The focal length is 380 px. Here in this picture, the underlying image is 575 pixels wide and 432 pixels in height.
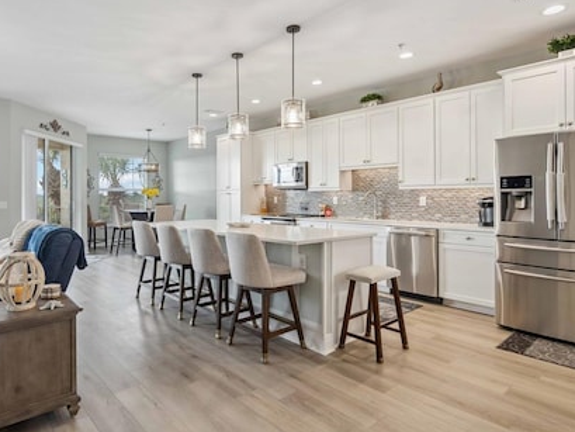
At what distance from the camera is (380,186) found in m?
5.56

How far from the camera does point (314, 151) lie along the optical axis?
5.98 m

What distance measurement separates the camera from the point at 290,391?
8.27 ft

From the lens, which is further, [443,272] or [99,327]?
[443,272]

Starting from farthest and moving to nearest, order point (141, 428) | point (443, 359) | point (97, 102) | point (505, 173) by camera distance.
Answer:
point (97, 102)
point (505, 173)
point (443, 359)
point (141, 428)

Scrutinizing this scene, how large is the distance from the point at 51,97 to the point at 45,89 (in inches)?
18.8

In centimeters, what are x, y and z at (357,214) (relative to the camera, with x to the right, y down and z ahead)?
(98, -4, 583)

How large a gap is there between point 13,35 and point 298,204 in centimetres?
468

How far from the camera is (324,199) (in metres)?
6.28

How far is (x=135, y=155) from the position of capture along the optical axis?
9.39 metres

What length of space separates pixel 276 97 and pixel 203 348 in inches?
156

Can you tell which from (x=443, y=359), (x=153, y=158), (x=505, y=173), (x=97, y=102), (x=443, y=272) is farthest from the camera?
(x=153, y=158)

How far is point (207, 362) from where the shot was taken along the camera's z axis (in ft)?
9.38

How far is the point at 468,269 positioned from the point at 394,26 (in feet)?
8.40

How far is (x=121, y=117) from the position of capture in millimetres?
6707

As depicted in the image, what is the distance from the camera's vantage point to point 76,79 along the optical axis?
4409 millimetres

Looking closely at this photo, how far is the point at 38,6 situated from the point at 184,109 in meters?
3.60

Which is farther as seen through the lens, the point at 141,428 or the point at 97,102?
the point at 97,102

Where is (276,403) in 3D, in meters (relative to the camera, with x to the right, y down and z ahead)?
(-0.09, 1.11, 2.38)

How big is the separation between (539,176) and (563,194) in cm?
23

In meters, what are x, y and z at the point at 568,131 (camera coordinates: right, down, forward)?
(2.27, -0.71, 3.49)

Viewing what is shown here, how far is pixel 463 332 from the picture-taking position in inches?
148

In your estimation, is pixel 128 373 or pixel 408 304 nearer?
pixel 128 373
